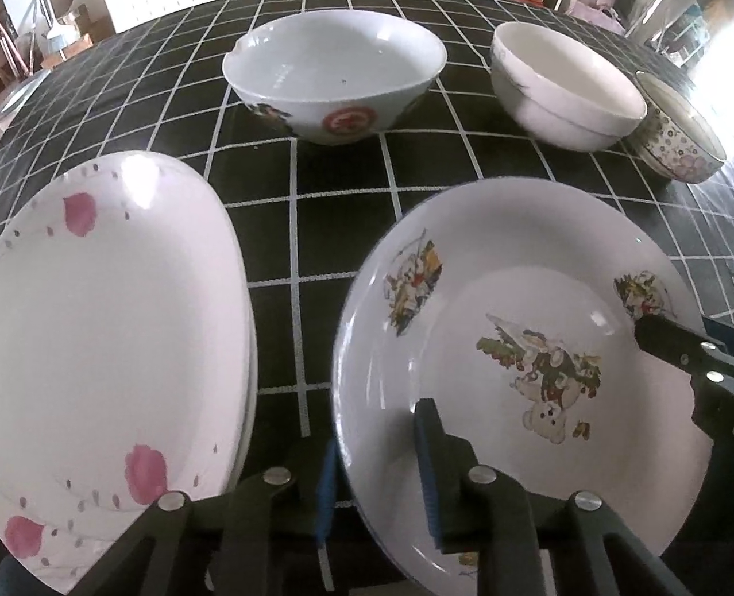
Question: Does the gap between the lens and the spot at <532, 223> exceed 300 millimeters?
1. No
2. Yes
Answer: 1

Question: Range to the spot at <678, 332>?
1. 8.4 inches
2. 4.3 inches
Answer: 2

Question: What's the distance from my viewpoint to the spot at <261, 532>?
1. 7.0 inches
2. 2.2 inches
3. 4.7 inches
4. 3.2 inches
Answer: 2

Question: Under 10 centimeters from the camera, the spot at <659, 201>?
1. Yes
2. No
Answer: 2

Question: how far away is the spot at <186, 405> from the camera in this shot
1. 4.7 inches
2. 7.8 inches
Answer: 1

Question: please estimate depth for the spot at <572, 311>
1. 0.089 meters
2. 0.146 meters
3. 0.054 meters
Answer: 2

